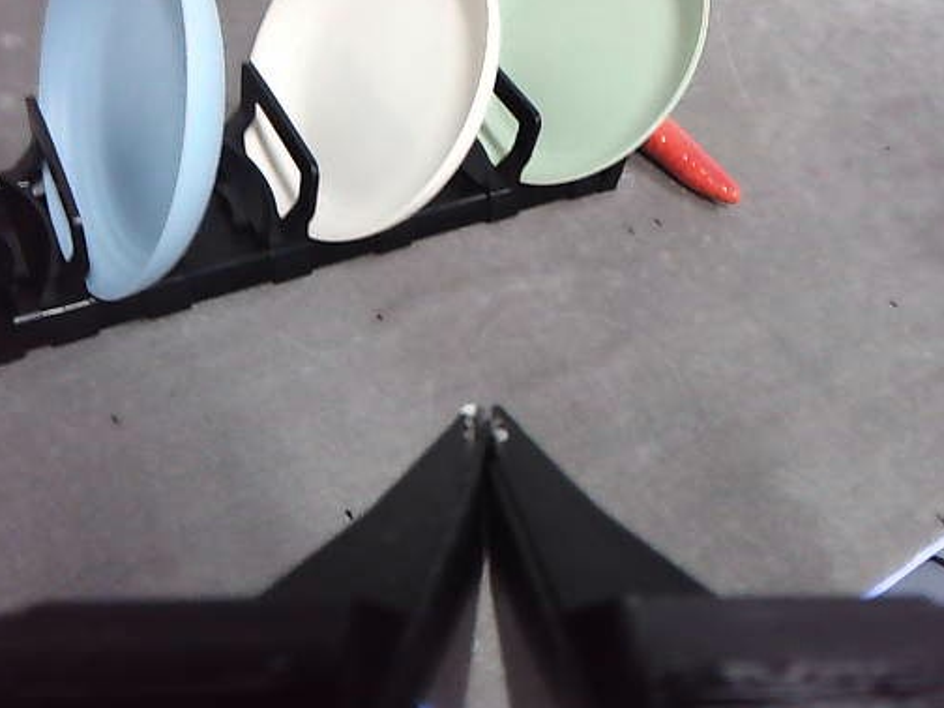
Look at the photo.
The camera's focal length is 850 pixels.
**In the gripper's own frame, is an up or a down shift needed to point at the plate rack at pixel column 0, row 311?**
down

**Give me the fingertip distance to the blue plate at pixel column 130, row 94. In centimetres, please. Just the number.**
39.6

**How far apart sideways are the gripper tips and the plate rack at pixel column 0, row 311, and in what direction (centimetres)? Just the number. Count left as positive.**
23.3

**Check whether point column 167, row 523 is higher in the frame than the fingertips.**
no

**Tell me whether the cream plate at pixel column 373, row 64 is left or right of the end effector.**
left

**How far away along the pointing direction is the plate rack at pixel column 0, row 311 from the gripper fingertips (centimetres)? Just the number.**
26.3

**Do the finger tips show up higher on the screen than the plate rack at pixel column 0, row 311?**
no

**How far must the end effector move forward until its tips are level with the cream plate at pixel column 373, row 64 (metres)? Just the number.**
0.421

